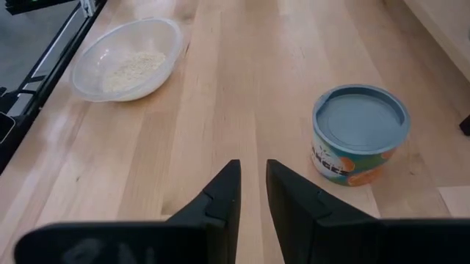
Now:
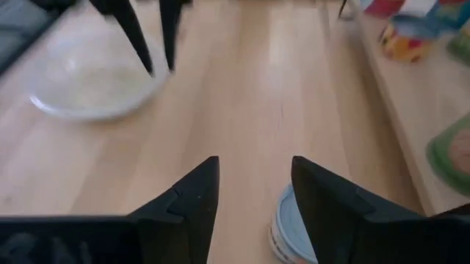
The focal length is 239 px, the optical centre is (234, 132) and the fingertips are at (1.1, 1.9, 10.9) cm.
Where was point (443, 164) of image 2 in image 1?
out of view
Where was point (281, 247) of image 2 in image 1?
[327, 158]
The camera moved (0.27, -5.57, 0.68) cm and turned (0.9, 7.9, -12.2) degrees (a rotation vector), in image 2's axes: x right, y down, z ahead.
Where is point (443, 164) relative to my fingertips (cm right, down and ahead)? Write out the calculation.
Match in image 1: out of view, so can't triangulate
Depth ≈ 20.6 cm
Right of the camera ≈ 18.2 cm
Down from the camera ≈ 2.8 cm
Offset = (right, down, depth) − fingertips = (18.2, 2.8, 20.6) − (1.1, 1.9, 10.9) = (17.1, 0.9, 9.7) cm
Is that point where the fingertips would close? no
